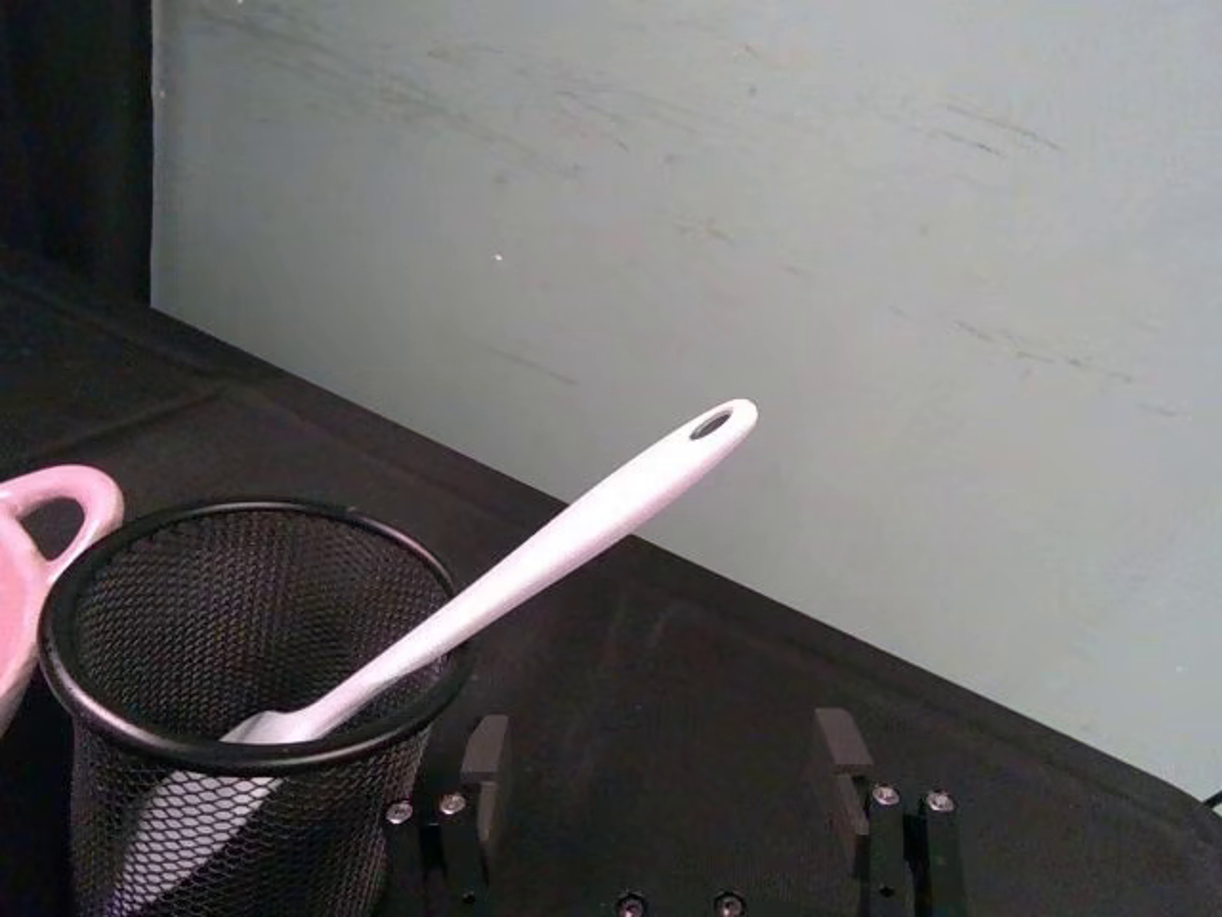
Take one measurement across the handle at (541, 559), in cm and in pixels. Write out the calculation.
True size ≈ 12.8 cm
Opposite edges: (314, 725), (754, 405)
Size in the image = √((754 - 314)² + (725 - 405)²) = 544 px
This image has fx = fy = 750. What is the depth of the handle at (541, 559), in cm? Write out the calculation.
Depth = focal length · true size / size in the image = 750 · 12.8 / 544 = 17.6 cm
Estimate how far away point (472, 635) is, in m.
0.175
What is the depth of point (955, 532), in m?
0.690
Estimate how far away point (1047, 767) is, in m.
0.374
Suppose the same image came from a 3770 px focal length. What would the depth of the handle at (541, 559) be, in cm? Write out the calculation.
Depth = focal length · true size / size in the image = 3770 · 12.8 / 544 = 88.7 cm
